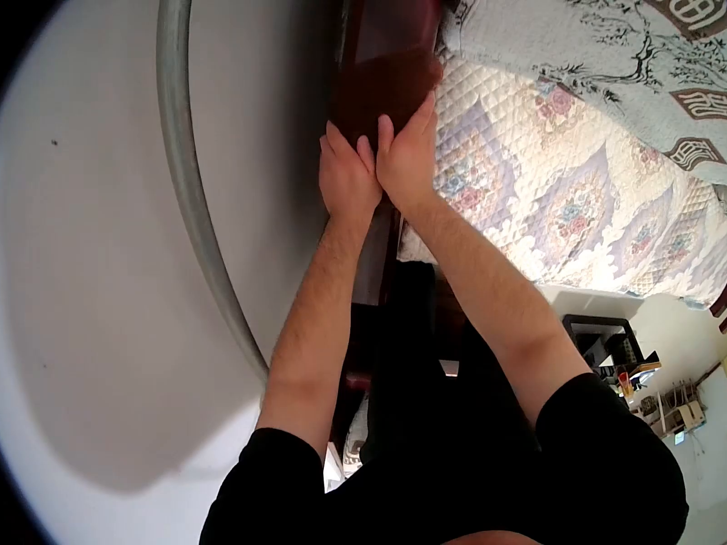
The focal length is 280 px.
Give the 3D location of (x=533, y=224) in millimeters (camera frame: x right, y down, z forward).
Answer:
(371, -109, 533)

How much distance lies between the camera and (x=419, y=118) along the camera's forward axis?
1.035 ft

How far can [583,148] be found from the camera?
38.6 centimetres

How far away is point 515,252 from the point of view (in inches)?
23.37

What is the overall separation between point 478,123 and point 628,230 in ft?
1.585

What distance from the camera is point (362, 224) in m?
0.379

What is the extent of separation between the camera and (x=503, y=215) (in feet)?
1.763

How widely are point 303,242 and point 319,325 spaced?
26.0 centimetres

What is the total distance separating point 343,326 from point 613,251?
697 mm

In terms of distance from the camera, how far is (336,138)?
0.353m

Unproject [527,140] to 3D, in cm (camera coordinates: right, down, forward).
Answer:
(29.5, -24.8, 41.3)

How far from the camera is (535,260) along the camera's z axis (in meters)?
0.601

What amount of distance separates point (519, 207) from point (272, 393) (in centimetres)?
55.8

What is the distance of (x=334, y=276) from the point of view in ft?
1.162

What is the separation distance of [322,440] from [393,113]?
41.4 cm

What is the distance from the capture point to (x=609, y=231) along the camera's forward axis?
0.477 metres

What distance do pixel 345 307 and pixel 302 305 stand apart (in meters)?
0.055

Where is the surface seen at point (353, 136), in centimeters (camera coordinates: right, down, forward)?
(-1.7, -18.1, 34.8)
